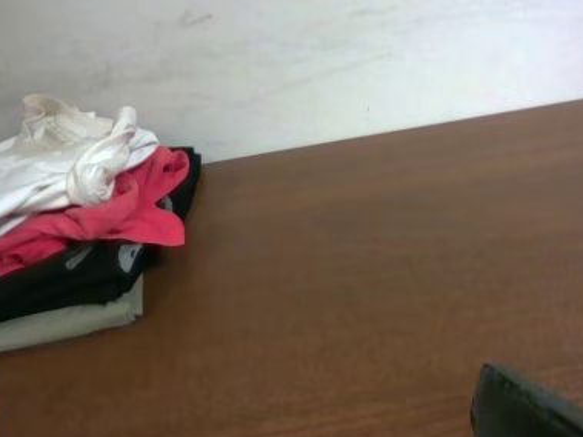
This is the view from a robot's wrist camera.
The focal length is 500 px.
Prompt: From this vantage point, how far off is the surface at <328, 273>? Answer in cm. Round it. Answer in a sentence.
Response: Seen from the camera, the surface at <328, 273> lies at a depth of 41 cm.

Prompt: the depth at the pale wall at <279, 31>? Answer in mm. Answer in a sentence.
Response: Measured from the camera, the pale wall at <279, 31> is 559 mm away.

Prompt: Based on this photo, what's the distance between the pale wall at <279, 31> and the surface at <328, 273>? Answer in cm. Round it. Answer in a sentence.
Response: The segment joining the pale wall at <279, 31> and the surface at <328, 273> has a length of 30 cm.

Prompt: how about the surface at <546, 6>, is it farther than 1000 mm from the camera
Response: No

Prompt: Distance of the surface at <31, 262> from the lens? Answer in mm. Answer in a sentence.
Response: In camera coordinates, the surface at <31, 262> has a depth of 360 mm.

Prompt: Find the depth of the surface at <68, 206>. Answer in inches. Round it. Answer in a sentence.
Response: The camera is separated from the surface at <68, 206> by 15 in.

